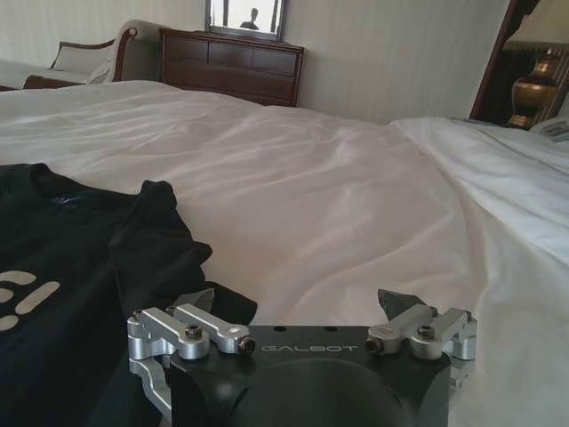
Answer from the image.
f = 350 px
The nearer to the camera, of the surface at (176, 31) and the surface at (394, 278), is the surface at (394, 278).
The depth of the surface at (431, 82) is 3.080 metres.
Depth-wise, the surface at (488, 31) exceeds the surface at (91, 184) by 2.400 metres.
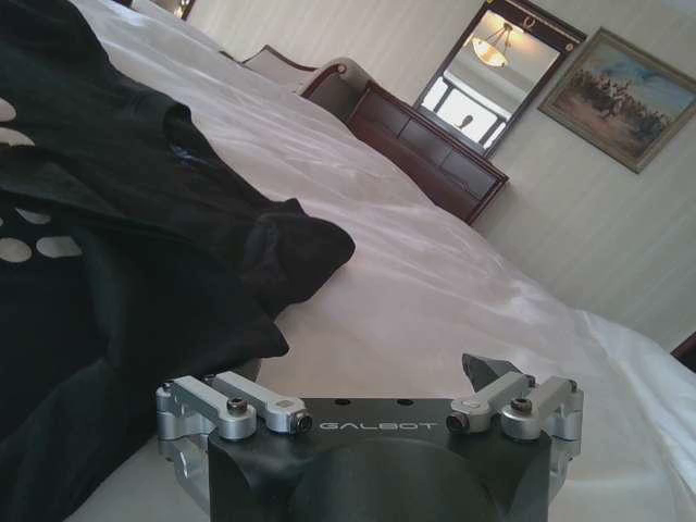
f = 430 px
The nearer to the camera, of the surface at (307, 163) and the surface at (63, 187), is the surface at (63, 187).
The depth of the surface at (637, 413) is 0.600 metres.
Depth-wise, the surface at (564, 17) exceeds the surface at (340, 137) by 1.711 metres.
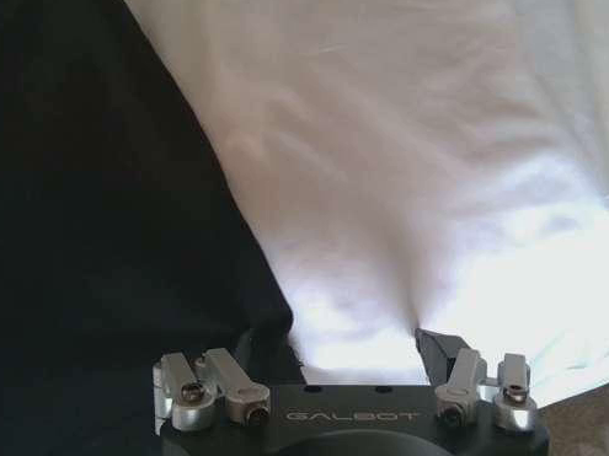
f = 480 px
The depth of the surface at (65, 424) is 0.206 metres.
Depth-wise, the surface at (492, 1) exceeds the surface at (174, 248) by 0.058 metres.
